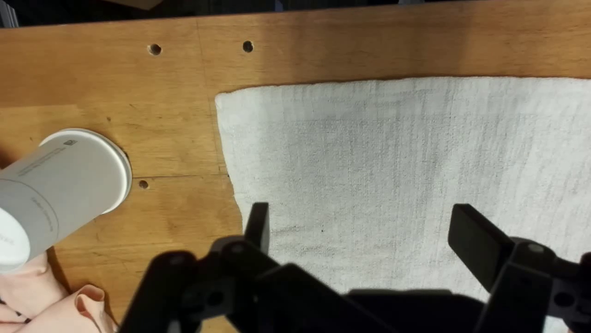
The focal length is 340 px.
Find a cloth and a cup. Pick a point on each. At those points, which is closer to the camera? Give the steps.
Cloth: pixel (362, 155), depth ≈ 32.3 cm
Cup: pixel (66, 184), depth ≈ 26.9 cm
Depths: 26.9 < 32.3
Answer: cup
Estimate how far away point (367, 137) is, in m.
0.32
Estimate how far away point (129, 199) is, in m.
0.35
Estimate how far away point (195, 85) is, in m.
0.30
